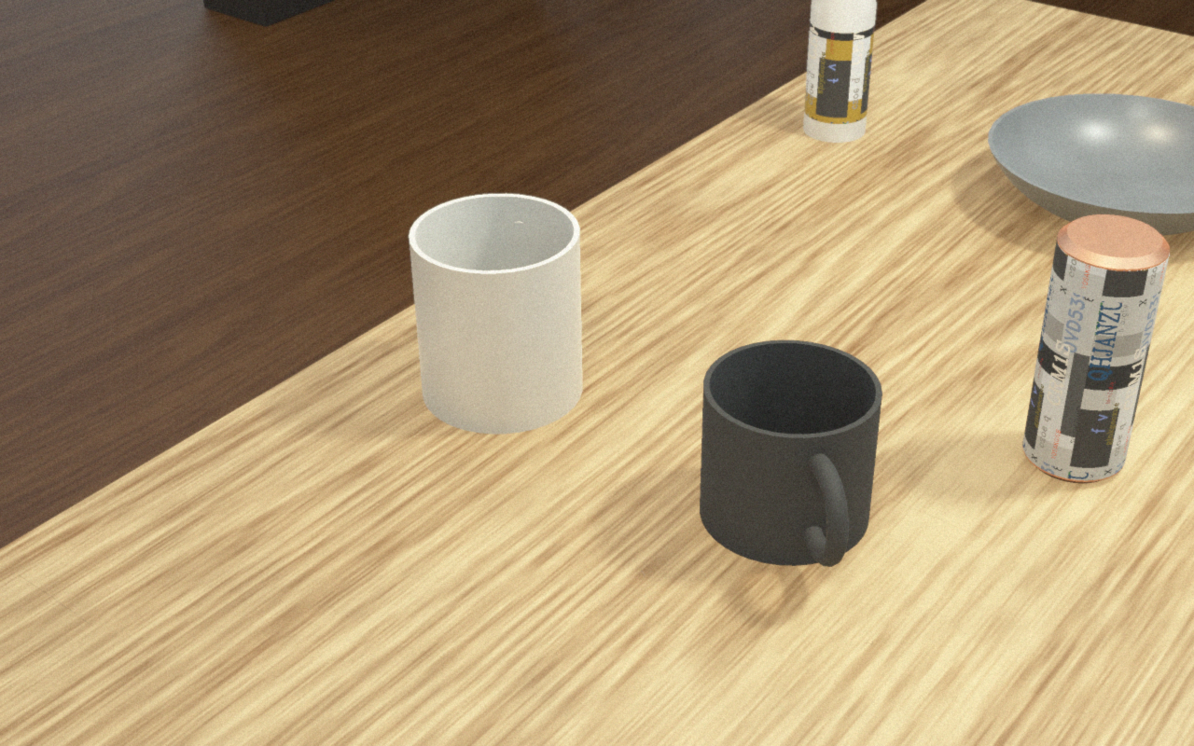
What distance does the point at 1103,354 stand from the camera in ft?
2.540

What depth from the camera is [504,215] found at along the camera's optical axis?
89.1cm

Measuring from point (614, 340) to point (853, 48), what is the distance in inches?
13.31

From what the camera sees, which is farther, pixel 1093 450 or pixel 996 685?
pixel 1093 450

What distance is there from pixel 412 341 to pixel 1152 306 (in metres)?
0.422

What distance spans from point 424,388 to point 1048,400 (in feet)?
1.102

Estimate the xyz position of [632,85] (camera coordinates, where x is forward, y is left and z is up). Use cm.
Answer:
(337.3, -7.7, 61.6)

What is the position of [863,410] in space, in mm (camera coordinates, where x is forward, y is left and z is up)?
(786, -133, -19)

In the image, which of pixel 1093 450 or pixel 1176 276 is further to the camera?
pixel 1176 276

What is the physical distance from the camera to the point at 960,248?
1038 millimetres

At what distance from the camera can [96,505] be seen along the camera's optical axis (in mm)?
815

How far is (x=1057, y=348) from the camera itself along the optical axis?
30.99 inches

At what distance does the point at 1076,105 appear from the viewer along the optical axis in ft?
3.751

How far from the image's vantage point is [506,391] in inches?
33.47

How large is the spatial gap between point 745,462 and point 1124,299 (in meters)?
0.199

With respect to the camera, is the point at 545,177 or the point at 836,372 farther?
the point at 545,177

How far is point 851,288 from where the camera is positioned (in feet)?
3.265
